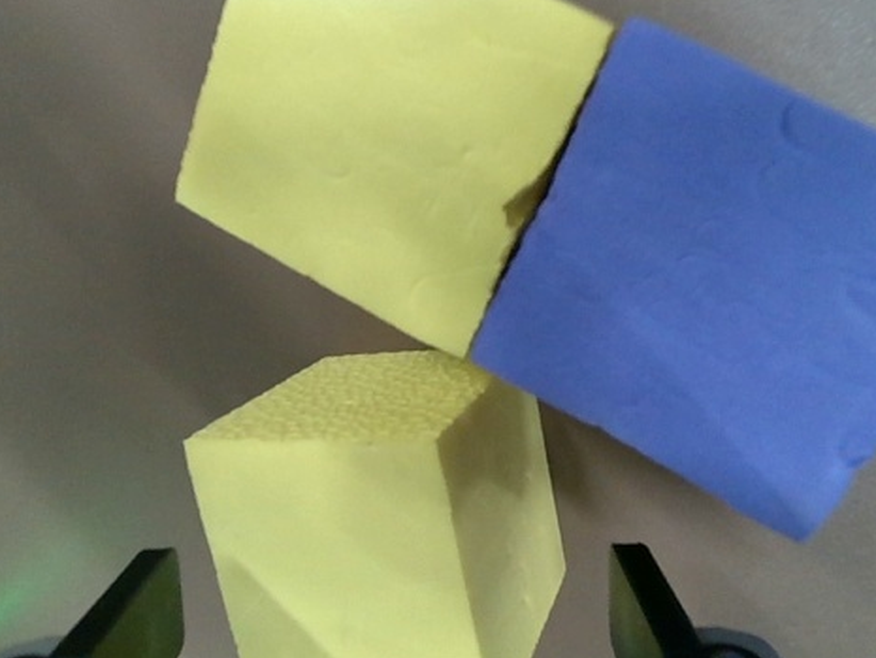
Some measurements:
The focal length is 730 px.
Starting at the purple block located at (x=745, y=270) in the picture, which horizontal direction leads away from the yellow block located at (x=375, y=496), left or right? -> right
If a grasp were aimed at the exact centre of this view, on which side of the purple block located at (x=745, y=270) would the gripper close, left or right? -> left
If the photo is revealed on screen with a downward wipe, which of the purple block located at (x=745, y=270) or the yellow block located at (x=375, y=496) shows up first? -> the purple block
